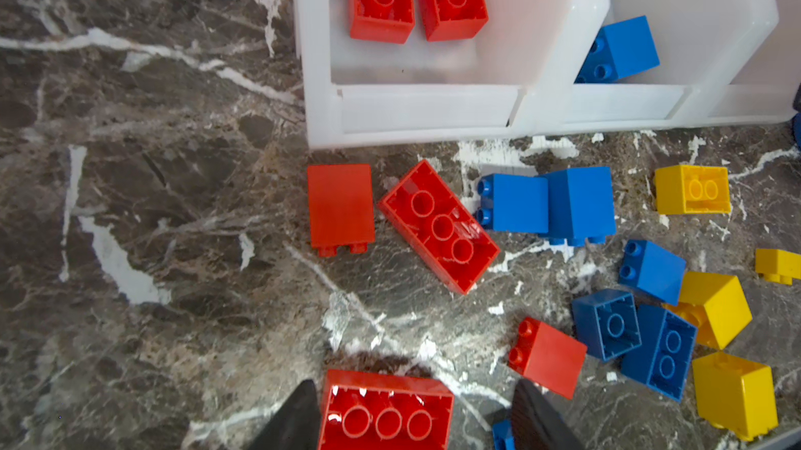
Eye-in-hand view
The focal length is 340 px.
Estimate the vertical offset, in the gripper frame, from the end-effector axis to the upside-down red oblong brick. (in centimeters) No need to be exact.
Answer:
Down by 8 centimeters.
Estimate the vertical offset, in the gripper frame, from the end-effector axis to the blue lego. (in centimeters) No need to be exact.
Answer:
Up by 7 centimeters.
I need to center on the upside-down red oblong brick. Shift left or right?
Answer:
Left.
What forward distance along the gripper's axis separates the fingertips from the blue lego in centimeters? No need to be exact.
Answer:
17 centimeters.
Am I to the right of the blue lego, meaning I should slide left?
Answer:
No.
